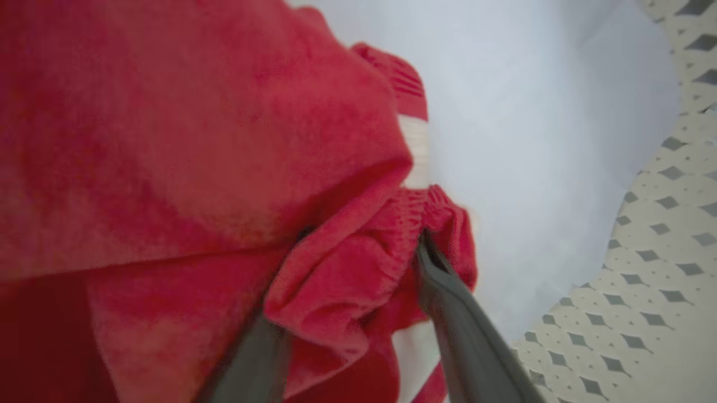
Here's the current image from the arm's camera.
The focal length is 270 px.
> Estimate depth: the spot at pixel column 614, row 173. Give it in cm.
12.5 cm
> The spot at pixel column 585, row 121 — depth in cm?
12.2 cm
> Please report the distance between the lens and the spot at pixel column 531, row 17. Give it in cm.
11.3 cm
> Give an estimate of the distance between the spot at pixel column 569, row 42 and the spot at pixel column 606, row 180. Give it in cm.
6.6 cm
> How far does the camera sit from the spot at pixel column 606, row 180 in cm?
12.7 cm
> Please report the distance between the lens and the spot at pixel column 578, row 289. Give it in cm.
12.5 cm
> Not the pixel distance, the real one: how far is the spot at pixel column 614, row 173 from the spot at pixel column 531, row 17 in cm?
8.1 cm
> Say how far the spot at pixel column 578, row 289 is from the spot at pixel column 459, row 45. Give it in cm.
12.3 cm
